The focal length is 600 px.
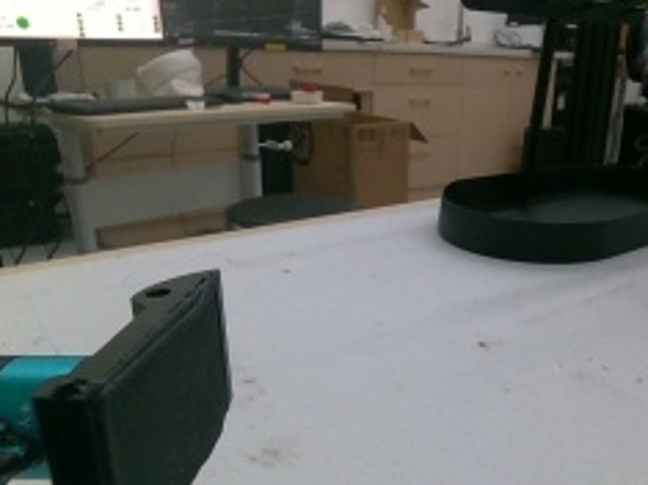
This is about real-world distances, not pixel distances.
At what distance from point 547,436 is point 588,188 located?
488 mm

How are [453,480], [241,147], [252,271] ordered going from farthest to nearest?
[241,147], [252,271], [453,480]

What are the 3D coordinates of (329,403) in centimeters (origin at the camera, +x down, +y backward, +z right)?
(7.2, -26.5, 0.3)

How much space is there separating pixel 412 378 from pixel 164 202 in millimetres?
1806

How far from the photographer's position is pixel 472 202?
598mm

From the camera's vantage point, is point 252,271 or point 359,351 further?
point 252,271

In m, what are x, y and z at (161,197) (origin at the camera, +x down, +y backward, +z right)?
(-0.141, -1.993, -0.506)

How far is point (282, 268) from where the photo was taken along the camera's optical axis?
450mm

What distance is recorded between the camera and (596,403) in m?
0.26

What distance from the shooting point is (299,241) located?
1.704 feet

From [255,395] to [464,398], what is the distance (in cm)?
9.6

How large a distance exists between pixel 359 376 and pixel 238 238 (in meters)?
0.27

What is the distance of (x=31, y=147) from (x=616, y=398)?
204.3cm

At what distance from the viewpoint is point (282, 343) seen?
0.33 metres

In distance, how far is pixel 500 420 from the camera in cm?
24.6

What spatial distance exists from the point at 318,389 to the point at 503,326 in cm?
13.1

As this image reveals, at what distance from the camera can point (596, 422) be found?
240 millimetres

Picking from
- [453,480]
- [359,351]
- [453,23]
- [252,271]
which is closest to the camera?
[453,480]

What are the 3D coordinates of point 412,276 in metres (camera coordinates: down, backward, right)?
(0.025, -0.428, 0.064)

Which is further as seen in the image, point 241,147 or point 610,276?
point 241,147

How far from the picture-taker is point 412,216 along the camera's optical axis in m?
0.61

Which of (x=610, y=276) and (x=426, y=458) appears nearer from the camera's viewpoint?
(x=426, y=458)

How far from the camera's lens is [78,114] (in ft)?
5.11
